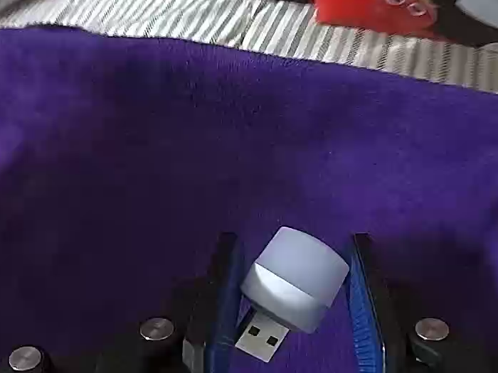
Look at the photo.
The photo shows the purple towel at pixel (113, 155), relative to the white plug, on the left.
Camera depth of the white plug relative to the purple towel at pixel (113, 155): closer.
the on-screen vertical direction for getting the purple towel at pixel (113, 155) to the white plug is down
